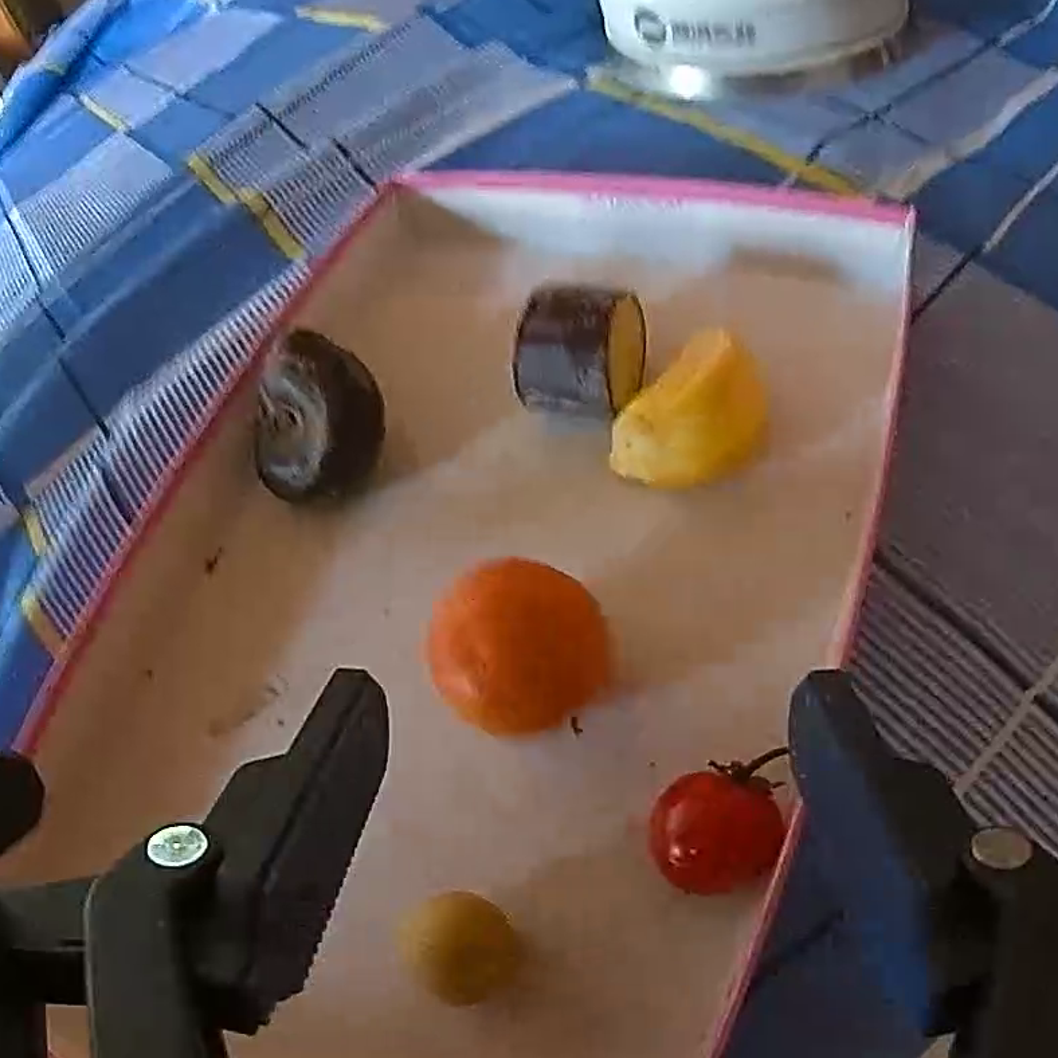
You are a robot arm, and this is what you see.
Q1. Please compare the red tomato at [716, 831] and the purple slice at [579, 352] and say which is nearer to the camera. Answer in JSON.
A1. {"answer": "red tomato"}

Q2. The orange at [521, 643] less wide than 2 in? Answer in JSON.
A2. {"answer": true}

Q3. Wider than 2 in? I mean the purple slice at [579, 352]. Answer in JSON.
A3. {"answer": false}

Q4. What depth would a depth sensor at the camera report for the orange at [521, 643], in inches? Round it. Answer in JSON.
A4. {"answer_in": 6}

Q5. which one is more distant the dark round fruit at [320, 415] or the small yellow-green fruit at [461, 945]
Answer in JSON.
A5. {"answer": "dark round fruit"}

Q6. What's the straight distance from the small yellow-green fruit at [461, 945] over to the yellow wedge at [693, 399], in inches? Round it. Answer in JSON.
A6. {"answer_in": 5}

